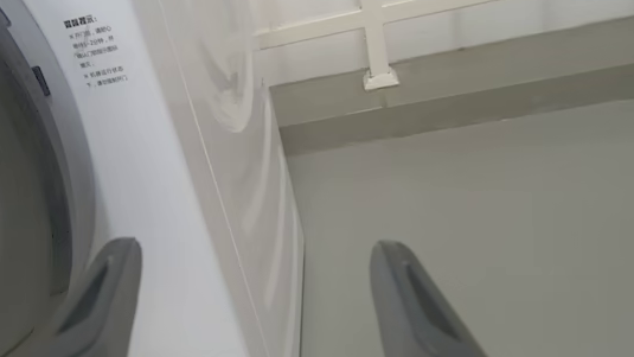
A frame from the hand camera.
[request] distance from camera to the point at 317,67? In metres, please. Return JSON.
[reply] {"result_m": 1.435}
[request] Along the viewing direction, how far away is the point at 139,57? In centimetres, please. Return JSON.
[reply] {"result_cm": 37.3}
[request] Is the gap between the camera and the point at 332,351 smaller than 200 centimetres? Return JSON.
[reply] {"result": true}
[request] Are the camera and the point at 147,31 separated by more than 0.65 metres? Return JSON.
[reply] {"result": false}
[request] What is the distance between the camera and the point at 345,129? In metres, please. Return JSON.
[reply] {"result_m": 1.280}
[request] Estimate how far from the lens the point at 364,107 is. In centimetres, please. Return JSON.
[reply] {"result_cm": 127.9}
